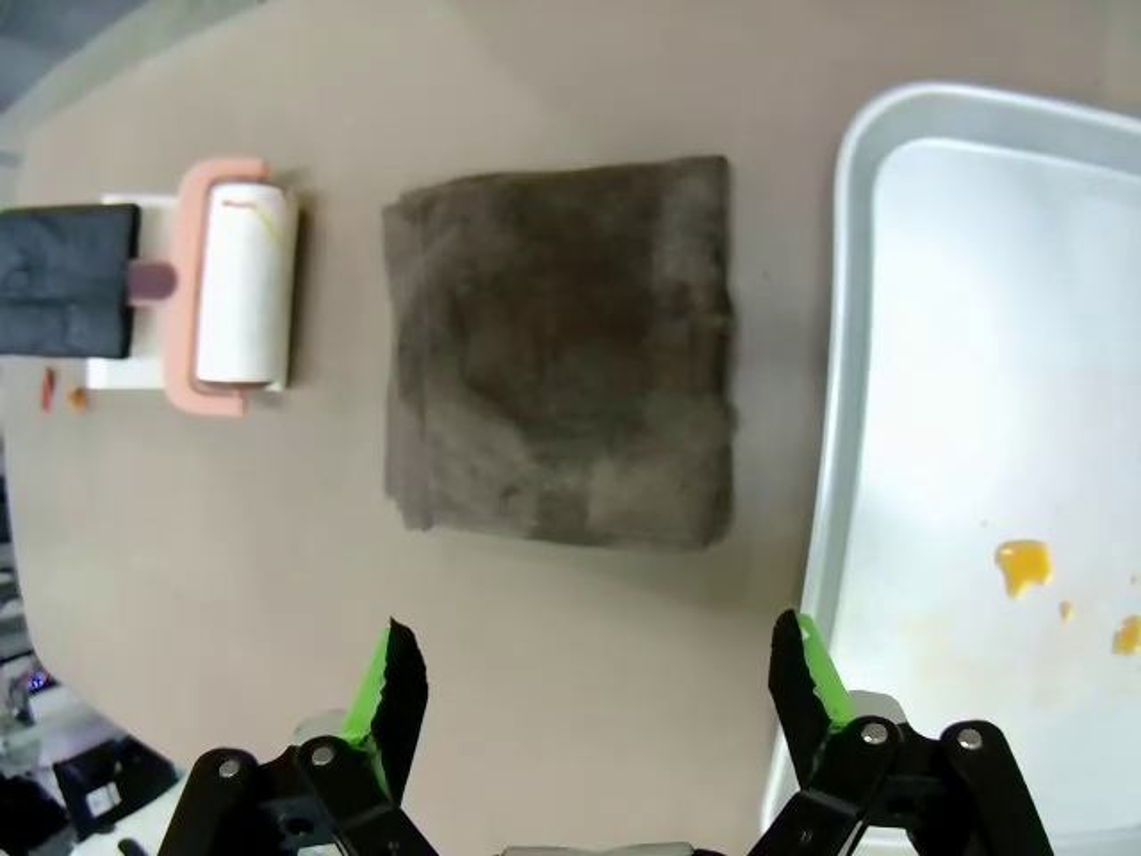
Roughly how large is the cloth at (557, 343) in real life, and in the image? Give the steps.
Physical span ≈ 17.5 cm
Opposite edges: (556, 173), (559, 540)
Span in the image = √((559 - 556)² + (540 - 173)²) = 367 px
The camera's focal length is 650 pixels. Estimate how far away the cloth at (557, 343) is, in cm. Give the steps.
Distance from the camera = focal length · physical span / span in the image = 650 · 17.5 / 367 = 31.0 cm
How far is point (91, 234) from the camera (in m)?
0.256
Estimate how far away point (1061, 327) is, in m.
0.198
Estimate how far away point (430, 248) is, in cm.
32.0
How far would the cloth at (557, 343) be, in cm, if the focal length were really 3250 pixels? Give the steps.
Distance from the camera = focal length · physical span / span in the image = 3250 · 17.5 / 367 = 155.0 cm
